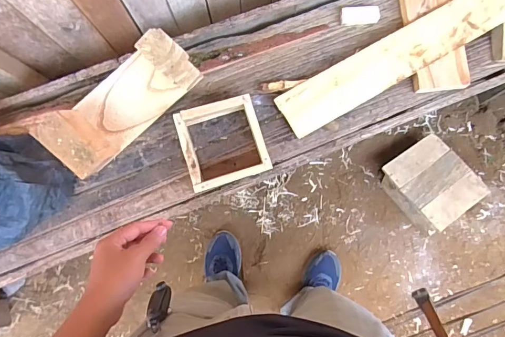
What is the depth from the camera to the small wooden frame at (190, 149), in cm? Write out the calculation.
Edges: (208, 103), (231, 182)
Physical size parallel to the image plane ≈ 16.1 cm
Apparent size = √((231 − 208)² + (182 − 103)²) = 82 px
Focal length ≈ 410 px
Distance from the camera = focal length × physical size ÷ apparent size = 410 × 16.1 ÷ 82 = 80.5 cm
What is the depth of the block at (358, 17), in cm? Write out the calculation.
Edges: (340, 17), (380, 14)
Physical size parallel to the image plane ≈ 8.9 cm
Apparent size = √((380 − 340)² + (17 − 14)²) = 40 px
Distance from the camera = focal length × physical size ÷ apparent size = 410 × 8.9 ÷ 40 = 91.2 cm
